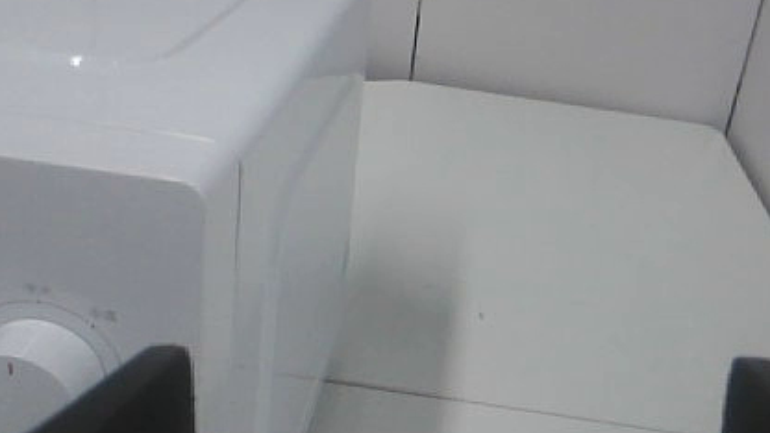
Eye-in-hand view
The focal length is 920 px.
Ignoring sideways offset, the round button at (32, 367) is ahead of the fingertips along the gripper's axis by 10.8 cm.
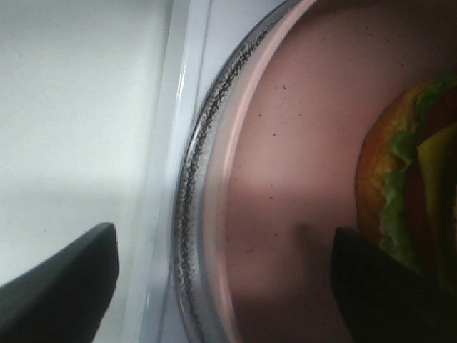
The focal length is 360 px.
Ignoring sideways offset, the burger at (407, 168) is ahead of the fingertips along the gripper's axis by 3.2 cm.
